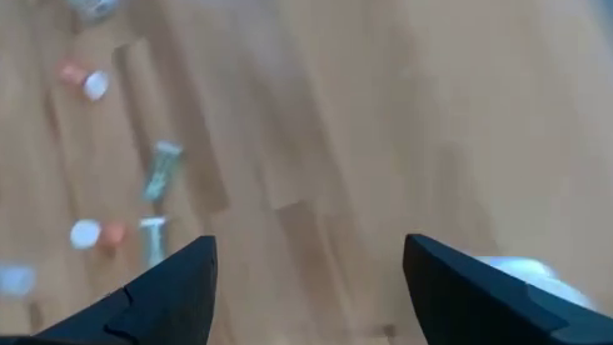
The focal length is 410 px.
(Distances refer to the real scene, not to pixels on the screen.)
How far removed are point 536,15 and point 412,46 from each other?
8.5 centimetres

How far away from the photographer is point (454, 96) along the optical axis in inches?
11.22

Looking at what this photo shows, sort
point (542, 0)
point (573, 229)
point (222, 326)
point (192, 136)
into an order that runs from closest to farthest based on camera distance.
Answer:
point (573, 229)
point (542, 0)
point (222, 326)
point (192, 136)

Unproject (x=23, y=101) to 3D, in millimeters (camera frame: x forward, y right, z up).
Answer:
(475, -352, 88)

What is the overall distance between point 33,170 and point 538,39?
52.3cm

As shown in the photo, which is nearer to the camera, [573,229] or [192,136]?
[573,229]

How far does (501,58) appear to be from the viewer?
0.286m

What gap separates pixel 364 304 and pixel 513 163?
21.2cm

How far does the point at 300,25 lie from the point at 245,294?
274mm

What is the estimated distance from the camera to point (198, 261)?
0.277ft

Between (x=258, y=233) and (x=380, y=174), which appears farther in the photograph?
(x=258, y=233)

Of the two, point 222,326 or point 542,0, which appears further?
point 222,326

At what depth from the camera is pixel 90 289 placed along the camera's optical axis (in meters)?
0.433

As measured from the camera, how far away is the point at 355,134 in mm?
286

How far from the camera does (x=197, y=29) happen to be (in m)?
0.474

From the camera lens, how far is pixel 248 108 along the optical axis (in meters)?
0.455

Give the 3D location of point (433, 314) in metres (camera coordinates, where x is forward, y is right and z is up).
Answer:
(0.091, 0.028, -0.032)

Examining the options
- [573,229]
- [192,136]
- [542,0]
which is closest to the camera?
[573,229]

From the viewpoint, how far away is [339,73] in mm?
294

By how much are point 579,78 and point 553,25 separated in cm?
4.1

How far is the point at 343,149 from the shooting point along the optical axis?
285 millimetres

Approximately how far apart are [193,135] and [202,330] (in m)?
0.389

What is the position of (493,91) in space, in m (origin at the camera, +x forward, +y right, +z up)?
(0.283, 0.126, 0.054)
